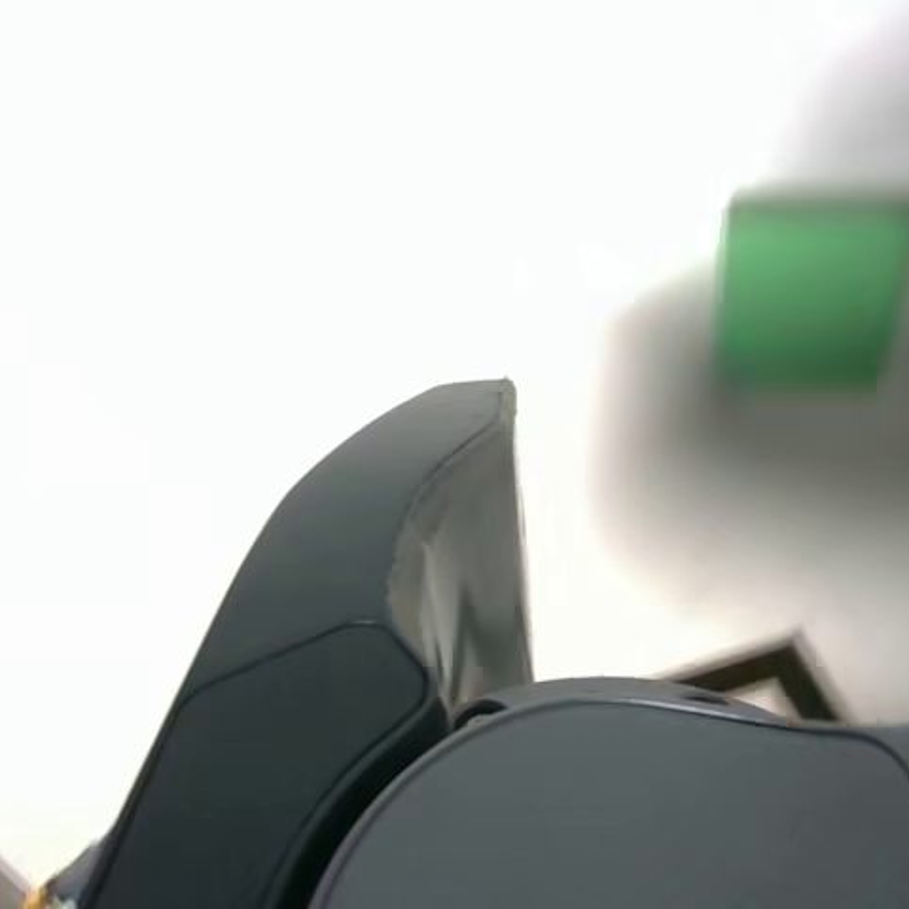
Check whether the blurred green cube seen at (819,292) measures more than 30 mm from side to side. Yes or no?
yes
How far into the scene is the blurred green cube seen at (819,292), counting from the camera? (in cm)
20.4
